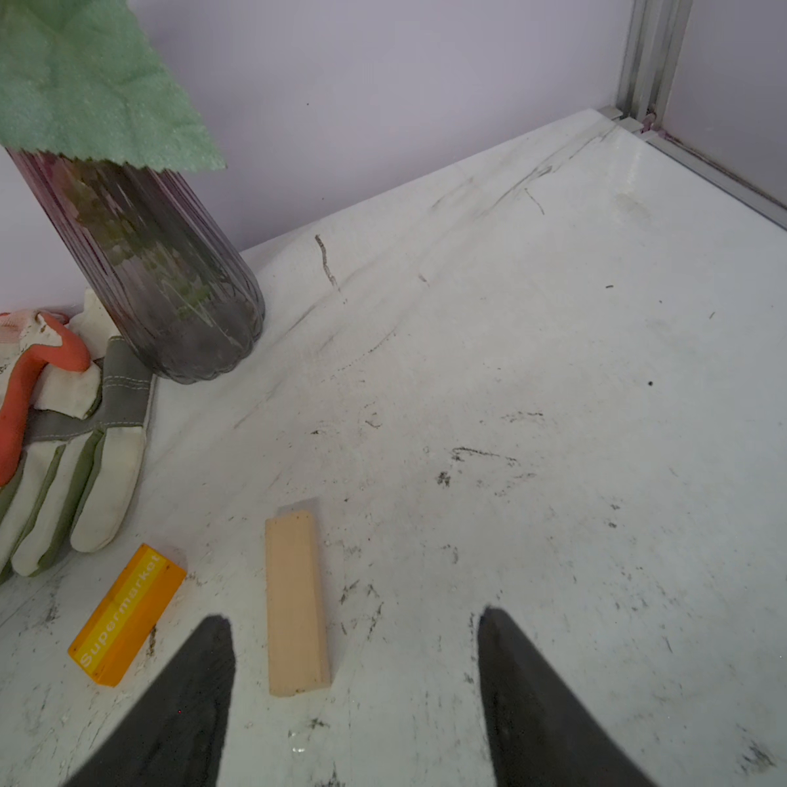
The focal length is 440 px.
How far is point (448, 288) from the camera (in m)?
0.323
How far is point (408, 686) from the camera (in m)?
0.192
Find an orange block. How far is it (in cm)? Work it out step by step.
Position in the image: (129, 612)
Opposite edges: (102, 601), (150, 632)
Size in pixels = sqrt((150 - 102)^2 + (632 - 601)^2) = 57 px
Actual size ≈ 3.1 cm
Distance = focal length * actual size / size in pixels = 440 * 3.1 / 57 = 23.9 cm
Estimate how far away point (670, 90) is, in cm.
40.8
